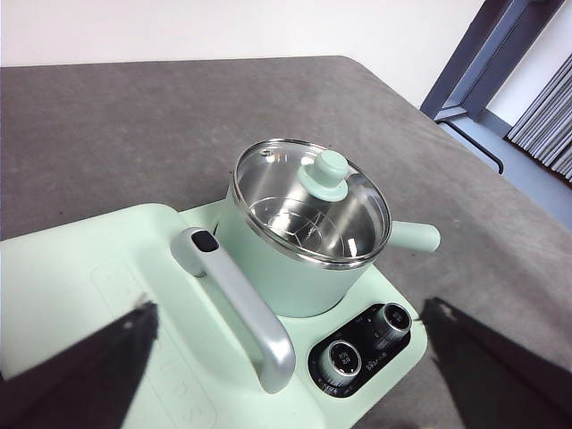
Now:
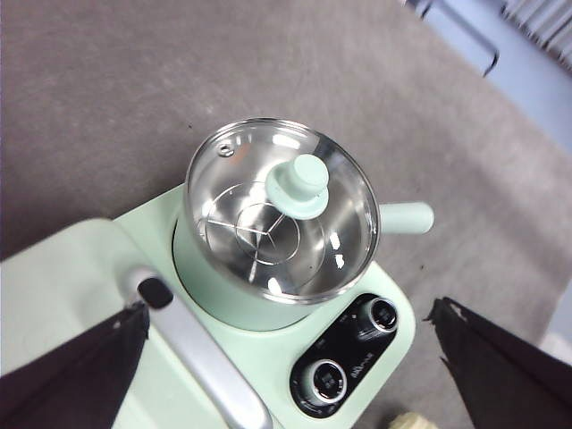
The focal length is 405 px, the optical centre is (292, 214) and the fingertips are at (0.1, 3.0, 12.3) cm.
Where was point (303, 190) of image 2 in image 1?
[328, 175]
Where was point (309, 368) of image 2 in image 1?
[326, 348]
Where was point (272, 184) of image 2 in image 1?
[303, 174]
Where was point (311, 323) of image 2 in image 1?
[330, 317]
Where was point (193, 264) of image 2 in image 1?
[234, 237]
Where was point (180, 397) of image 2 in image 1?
[214, 335]
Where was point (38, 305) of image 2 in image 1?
[107, 250]
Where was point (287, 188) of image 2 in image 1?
[315, 175]
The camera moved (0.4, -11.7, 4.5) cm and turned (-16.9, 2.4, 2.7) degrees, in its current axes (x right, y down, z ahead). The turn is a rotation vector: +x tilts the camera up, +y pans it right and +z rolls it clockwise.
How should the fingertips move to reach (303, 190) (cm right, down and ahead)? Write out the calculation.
Same point in image 1: (328, 175)
Lens distortion: small
Without the rotation = (328, 175) rotated by (16.9, -2.4, -2.7) degrees = (308, 46)
Disparity in y = 46 - 190 = -144 px
Pixels from centre = 46 - 214 = -168 px
Depth = (focal length * move down - pixels from centre * move ahead) / disparity = (405 * (-11.7) - (-168) * 4.5) / (-144) = (-4738.5 - (-756)) / (-144) = -3982.5 / (-144) = 27.7 cm
Right of the camera = (x - centre x) * depth / focal length = (303 - 292) * 27.7 / 405 = 0.8 cm
Down from the camera = (y - centre y) * depth / focal length = (190 - 214) * 27.7 / 405 = -1.6 cm
From the fingertips = (right, down, depth) - fingertips = (0.8, -1.6, 27.7) - (0.1, 3.0, 12.3) = (0.7, -4.6, 15.4) cm
Between the fingers? no
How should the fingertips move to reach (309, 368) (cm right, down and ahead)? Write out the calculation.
Same point in image 1: (326, 348)
Lens distortion: small
Without the rotation = (326, 348) rotated by (16.9, -2.4, -2.7) degrees = (311, 223)
Disparity in y = 223 - 368 = -145 px
Pixels from centre = 223 - 214 = 9 px
Depth = (focal length * move down - pixels from centre * move ahead) / disparity = (405 * (-11.7) - 9 * 4.5) / (-145) = (-4738.5 - 40.5) / (-145) = -4779 / (-145) = 33.0 cm
Right of the camera = (x - centre x) * depth / focal length = (309 - 292) * 33.0 / 405 = 1.4 cm
Down from the camera = (y - centre y) * depth / focal length = (368 - 214) * 33.0 / 405 = 12.5 cm
From the fingertips = (right, down, depth) - fingertips = (1.4, 12.5, 33.0) - (0.1, 3.0, 12.3) = (1.3, 9.5, 20.7) cm
Between the fingers? no
